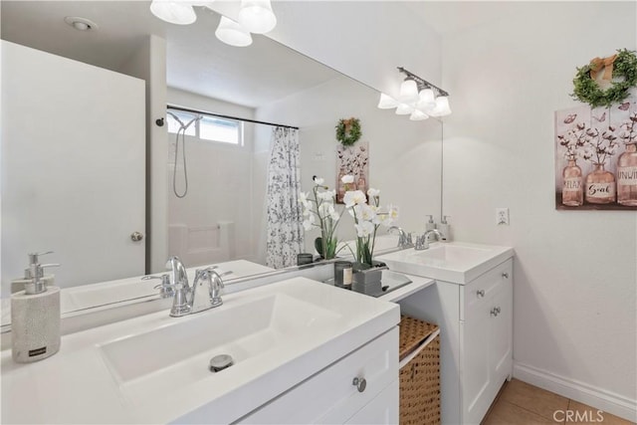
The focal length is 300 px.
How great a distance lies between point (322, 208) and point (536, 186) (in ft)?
4.74

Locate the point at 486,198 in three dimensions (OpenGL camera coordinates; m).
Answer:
(1.18, 0.10, -2.10)

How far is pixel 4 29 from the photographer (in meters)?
0.71

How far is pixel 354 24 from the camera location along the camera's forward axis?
1.66 meters

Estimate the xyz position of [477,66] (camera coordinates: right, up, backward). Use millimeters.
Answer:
(1142, 1053, -2145)

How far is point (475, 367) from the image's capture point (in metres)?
1.44

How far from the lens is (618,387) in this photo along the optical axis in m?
1.65

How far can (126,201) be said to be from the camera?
90 cm

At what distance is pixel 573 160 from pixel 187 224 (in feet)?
6.94

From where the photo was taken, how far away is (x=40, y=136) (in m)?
0.75

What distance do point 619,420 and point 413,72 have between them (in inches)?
93.2

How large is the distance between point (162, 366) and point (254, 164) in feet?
2.49

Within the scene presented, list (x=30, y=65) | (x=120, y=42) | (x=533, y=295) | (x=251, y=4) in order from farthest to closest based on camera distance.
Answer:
1. (x=533, y=295)
2. (x=251, y=4)
3. (x=120, y=42)
4. (x=30, y=65)

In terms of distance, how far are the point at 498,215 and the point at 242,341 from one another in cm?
188

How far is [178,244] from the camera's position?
1027 millimetres

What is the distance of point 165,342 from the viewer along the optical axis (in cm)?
82

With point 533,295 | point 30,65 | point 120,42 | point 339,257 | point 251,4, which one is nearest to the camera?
point 30,65

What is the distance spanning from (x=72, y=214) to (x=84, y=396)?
19.6 inches

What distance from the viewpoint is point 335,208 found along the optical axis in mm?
1479

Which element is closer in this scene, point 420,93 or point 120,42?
point 120,42

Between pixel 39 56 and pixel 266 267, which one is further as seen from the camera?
pixel 266 267

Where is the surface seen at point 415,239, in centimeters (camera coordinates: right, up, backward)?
(68, -19, -209)

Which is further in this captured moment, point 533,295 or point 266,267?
point 533,295
